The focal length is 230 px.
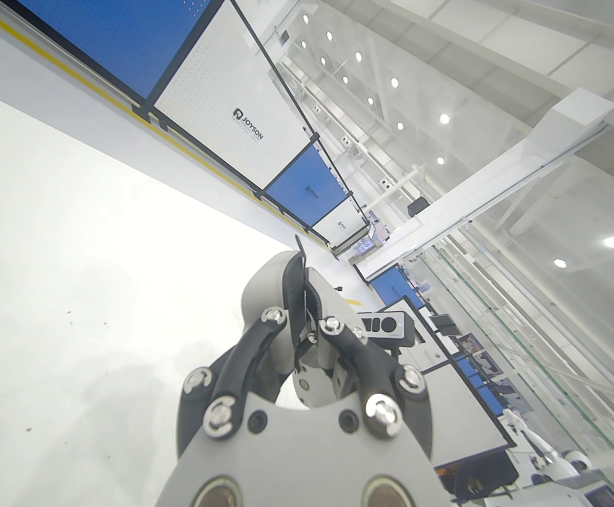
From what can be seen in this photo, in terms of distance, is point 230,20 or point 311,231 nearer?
point 230,20

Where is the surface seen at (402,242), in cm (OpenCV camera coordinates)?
(146.8, -36.4, 320.8)

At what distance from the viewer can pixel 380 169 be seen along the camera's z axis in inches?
183.27

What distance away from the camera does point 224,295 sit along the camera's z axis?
1.257ft

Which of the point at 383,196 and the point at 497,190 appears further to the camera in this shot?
the point at 383,196

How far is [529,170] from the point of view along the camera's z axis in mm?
2059

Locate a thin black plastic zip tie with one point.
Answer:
(300, 245)

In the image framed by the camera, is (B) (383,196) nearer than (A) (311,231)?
No

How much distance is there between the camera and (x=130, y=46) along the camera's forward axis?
1.349m

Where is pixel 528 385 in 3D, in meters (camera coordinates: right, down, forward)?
(3.825, 1.970, 3.502)

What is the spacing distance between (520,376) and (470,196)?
342.5 cm

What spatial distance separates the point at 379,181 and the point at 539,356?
4.299 metres

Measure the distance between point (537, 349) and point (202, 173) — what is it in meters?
5.709

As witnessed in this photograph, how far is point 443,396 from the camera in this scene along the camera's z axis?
80.4cm

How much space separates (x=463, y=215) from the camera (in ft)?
8.416

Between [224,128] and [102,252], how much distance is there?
1.996 meters

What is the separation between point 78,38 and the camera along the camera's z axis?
1.262 metres

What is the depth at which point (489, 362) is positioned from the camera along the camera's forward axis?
3564 millimetres
